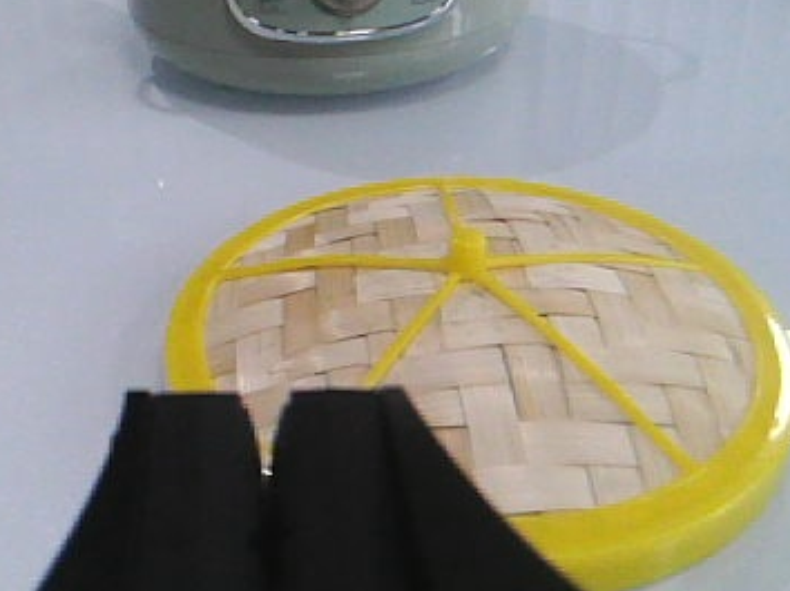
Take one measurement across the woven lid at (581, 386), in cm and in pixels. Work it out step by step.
Physical span: about 21.3 cm
Edges: (237, 237), (778, 471)
Apparent span = sqrt((778 - 237)^2 + (471 - 237)^2) = 589 px
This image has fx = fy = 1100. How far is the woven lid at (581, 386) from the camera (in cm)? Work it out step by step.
Distance from the camera = focal length * physical span / apparent span = 1100 * 21.3 / 589 = 39.8 cm
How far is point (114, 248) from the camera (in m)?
0.49
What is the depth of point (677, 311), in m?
0.38
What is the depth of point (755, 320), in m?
0.39
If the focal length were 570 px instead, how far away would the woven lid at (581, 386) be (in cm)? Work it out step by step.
Distance from the camera = focal length * physical span / apparent span = 570 * 21.3 / 589 = 20.6 cm
